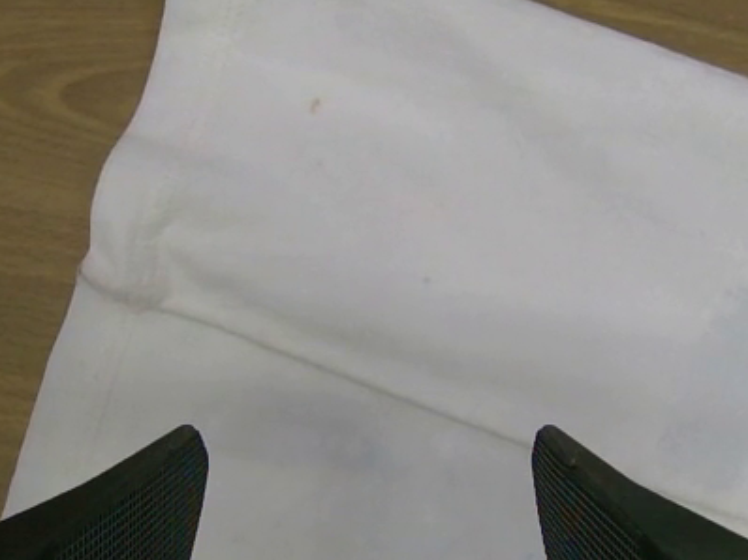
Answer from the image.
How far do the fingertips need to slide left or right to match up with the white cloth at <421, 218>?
Right: 1.4 centimeters.
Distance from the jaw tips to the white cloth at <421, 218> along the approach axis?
9.4 centimeters.
